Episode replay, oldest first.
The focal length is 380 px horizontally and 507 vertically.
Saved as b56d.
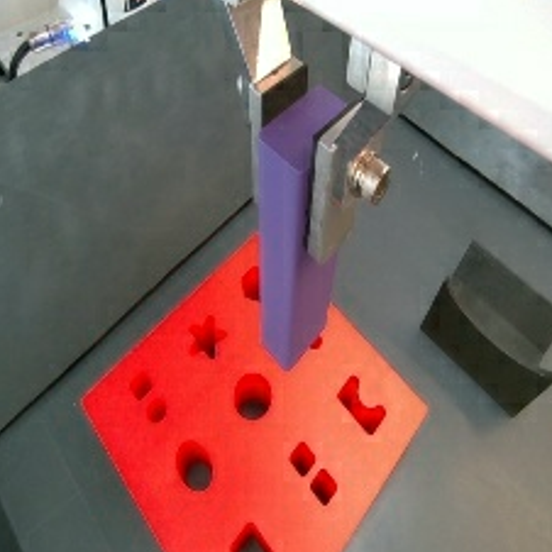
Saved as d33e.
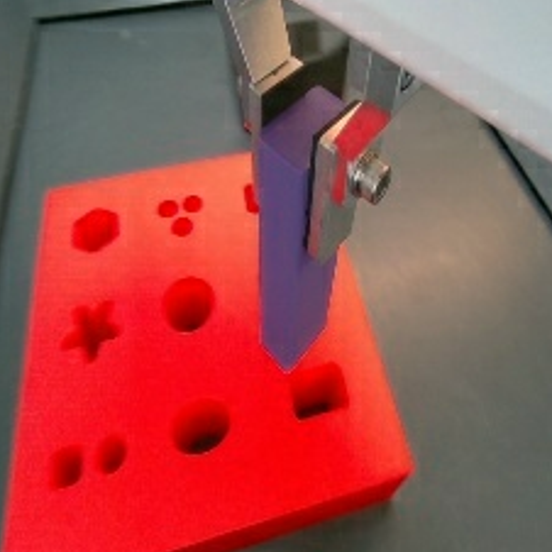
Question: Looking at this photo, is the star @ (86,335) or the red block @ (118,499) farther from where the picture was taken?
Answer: That would be the star.

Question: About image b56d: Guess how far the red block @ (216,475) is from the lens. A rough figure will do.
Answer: Estimated at 32 cm.

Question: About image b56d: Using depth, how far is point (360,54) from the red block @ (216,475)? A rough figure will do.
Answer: 29 cm

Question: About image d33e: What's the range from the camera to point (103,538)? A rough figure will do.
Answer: Depth: 20 cm.

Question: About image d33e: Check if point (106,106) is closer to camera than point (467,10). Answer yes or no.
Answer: no

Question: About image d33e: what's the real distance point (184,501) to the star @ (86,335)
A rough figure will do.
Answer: Looks like 12 cm.

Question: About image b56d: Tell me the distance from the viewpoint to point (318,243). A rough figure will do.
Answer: I'd say 14 cm.

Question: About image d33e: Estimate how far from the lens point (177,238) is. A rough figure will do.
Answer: Roughly 30 cm from the viewpoint.

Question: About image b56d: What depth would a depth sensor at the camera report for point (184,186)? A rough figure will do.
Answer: The depth is 47 cm.

